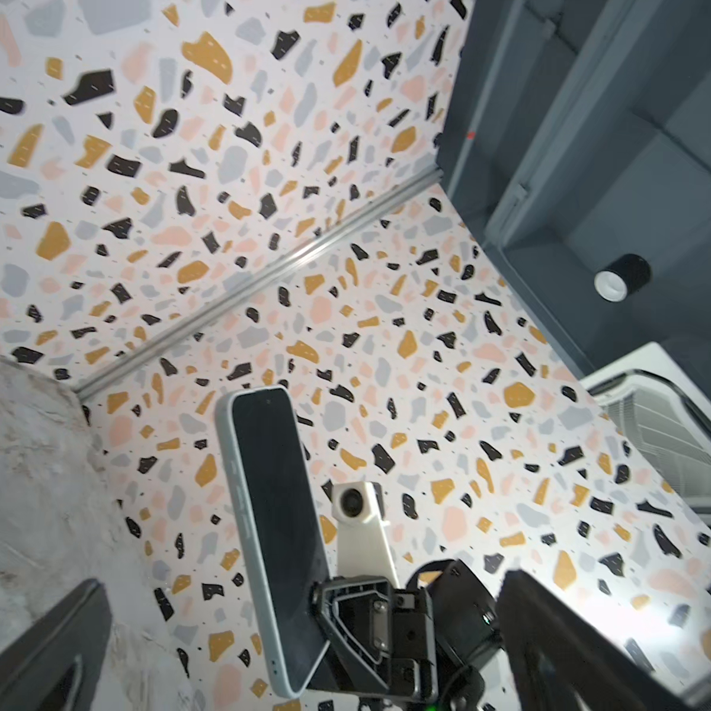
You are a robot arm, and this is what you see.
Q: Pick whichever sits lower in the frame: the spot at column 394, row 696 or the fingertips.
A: the spot at column 394, row 696
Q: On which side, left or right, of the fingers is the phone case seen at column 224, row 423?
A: left
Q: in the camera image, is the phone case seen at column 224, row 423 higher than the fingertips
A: yes
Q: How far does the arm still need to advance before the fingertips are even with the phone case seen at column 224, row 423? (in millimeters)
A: 114
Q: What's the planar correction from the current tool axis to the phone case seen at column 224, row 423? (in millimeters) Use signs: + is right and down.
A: [-38, 27]
